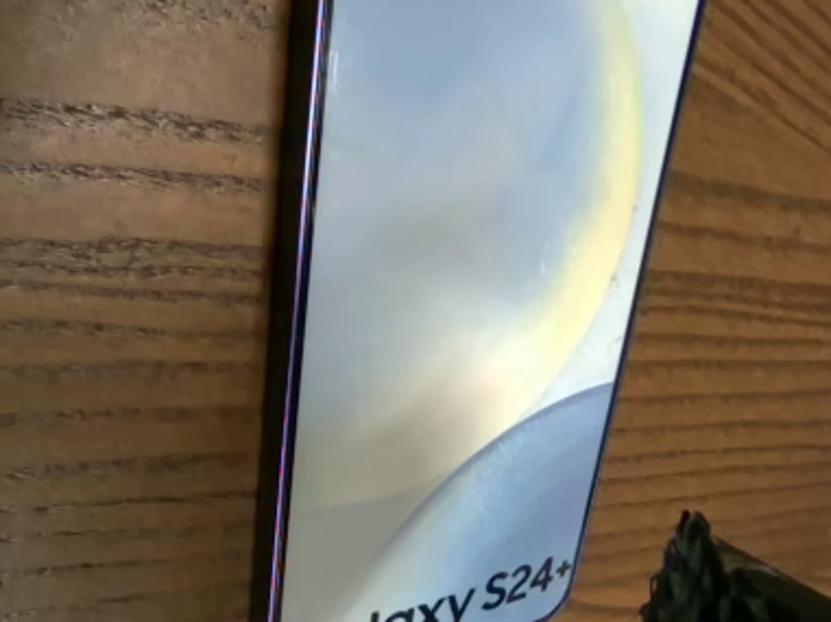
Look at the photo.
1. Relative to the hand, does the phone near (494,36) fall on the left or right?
right
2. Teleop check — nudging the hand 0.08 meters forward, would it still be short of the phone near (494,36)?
no
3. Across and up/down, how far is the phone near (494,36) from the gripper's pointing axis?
right by 0.024 meters, then up by 0.063 meters
